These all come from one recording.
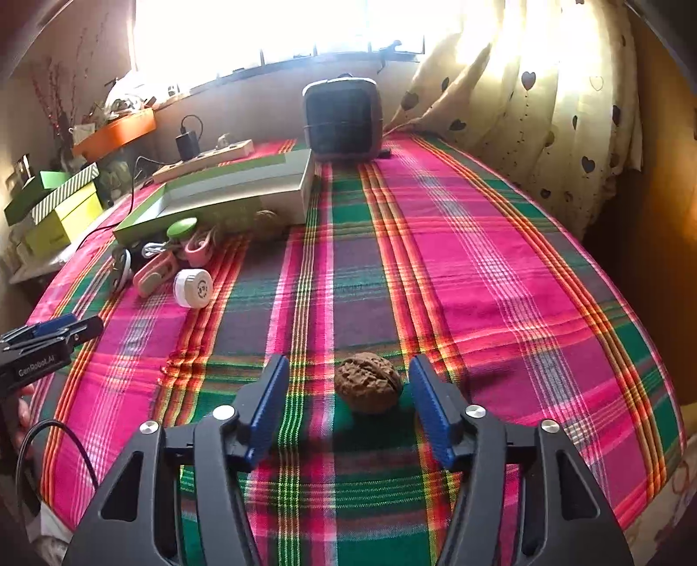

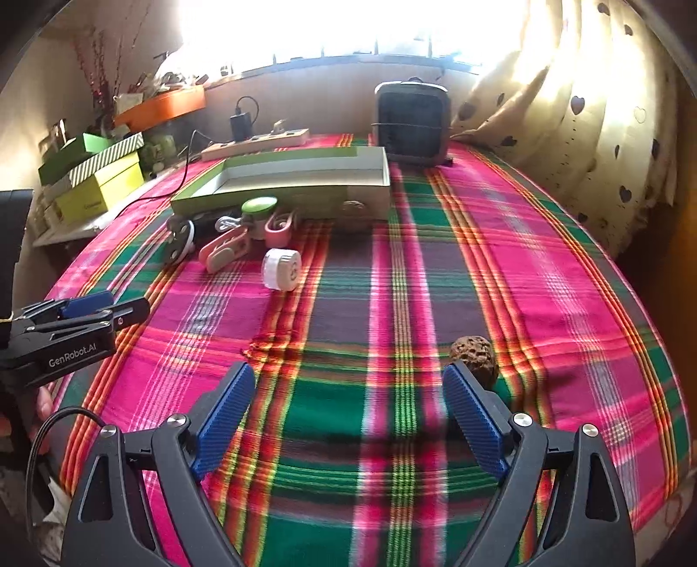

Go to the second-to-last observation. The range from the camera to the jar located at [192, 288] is 6.1 in.
